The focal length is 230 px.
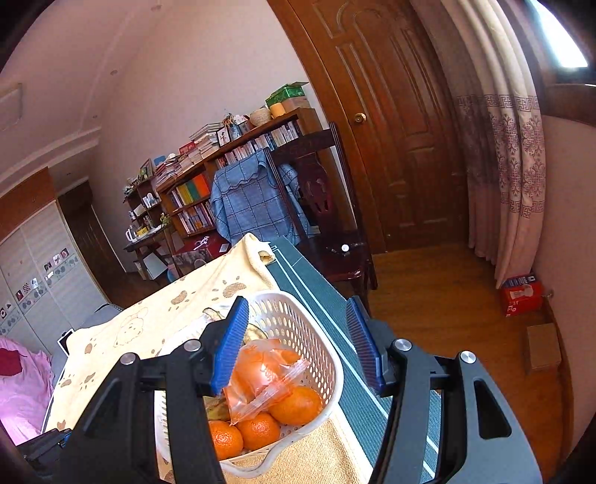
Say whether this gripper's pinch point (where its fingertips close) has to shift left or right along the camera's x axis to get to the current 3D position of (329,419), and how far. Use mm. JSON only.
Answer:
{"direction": "right", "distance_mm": 28}

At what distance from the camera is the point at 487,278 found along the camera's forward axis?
0.907 metres

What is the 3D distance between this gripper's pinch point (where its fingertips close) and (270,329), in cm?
13.3

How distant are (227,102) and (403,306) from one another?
5.915ft

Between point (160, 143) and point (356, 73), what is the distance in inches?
78.62

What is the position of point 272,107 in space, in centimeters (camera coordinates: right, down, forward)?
(-13.3, -78.9, 115.0)

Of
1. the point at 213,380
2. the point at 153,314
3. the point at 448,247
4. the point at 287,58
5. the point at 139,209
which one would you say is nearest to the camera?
the point at 213,380

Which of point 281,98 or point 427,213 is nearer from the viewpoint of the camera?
point 281,98

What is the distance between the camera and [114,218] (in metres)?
3.439

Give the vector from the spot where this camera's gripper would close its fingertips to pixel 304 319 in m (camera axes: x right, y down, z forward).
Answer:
(0.007, 0.027, 0.059)

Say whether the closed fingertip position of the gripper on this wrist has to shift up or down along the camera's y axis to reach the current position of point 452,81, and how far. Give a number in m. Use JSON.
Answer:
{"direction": "up", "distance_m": 0.807}

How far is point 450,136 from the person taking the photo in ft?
3.293

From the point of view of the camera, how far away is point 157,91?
5.317 feet

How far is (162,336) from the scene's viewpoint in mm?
334

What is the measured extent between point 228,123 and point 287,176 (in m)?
0.637

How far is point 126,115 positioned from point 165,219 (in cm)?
159.5

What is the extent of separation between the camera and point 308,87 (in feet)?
3.917

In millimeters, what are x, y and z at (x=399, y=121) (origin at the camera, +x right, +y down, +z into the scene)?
(609, -721, 1103)

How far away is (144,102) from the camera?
1.761 meters

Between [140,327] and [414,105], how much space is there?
154.6cm

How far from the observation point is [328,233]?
124.4 cm

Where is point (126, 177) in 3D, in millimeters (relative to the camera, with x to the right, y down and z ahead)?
(-2477, -982, 2572)

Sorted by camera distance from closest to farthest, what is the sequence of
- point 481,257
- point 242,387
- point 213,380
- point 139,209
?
point 213,380 → point 242,387 → point 481,257 → point 139,209

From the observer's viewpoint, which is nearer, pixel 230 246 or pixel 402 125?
pixel 402 125

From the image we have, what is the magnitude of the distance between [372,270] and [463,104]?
3.337ft

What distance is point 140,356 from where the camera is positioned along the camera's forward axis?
29.7cm
